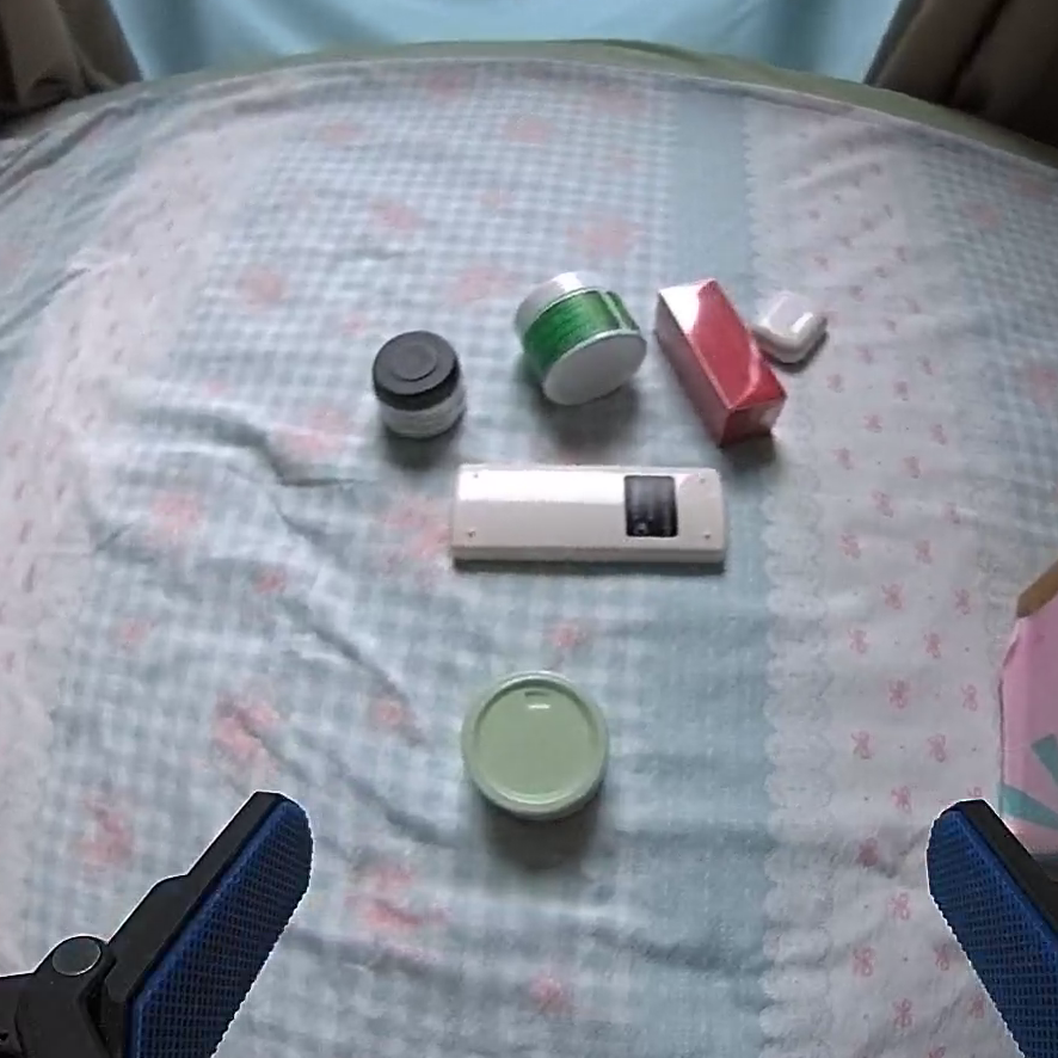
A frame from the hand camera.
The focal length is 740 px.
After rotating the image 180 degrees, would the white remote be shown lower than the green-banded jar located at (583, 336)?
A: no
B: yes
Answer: A: no
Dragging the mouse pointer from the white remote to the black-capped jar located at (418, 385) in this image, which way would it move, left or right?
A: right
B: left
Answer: B: left
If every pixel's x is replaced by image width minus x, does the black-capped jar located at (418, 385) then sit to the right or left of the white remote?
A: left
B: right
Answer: B: right
